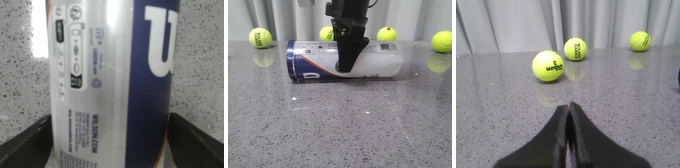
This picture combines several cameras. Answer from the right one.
will need to grip the Wilson ball located at (548, 66), how wide is it
In millimetres, please.
Answer: 68 mm
Please tell me the depth of the Wilson ball located at (548, 66) as seen from the camera. In millimetres, please.
Answer: 346 mm
